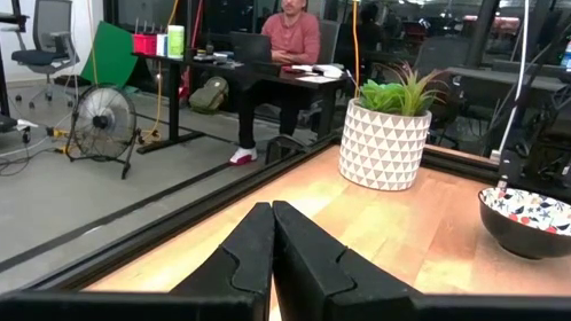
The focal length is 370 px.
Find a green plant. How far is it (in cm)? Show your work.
Pixel: (404, 98)
Opposite edges: (363, 85), (437, 94)
Size in pixels = √((437 - 363)² + (94 - 85)²) = 75 px
Physical size ≈ 11.5 cm
Depth = focal length × physical size / size in pixels = 370 × 11.5 / 75 = 56.7 cm
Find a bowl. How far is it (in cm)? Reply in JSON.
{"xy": [541, 217], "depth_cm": 47.6}
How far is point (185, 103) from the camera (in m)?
3.74
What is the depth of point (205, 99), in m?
3.49
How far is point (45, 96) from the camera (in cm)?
372.8
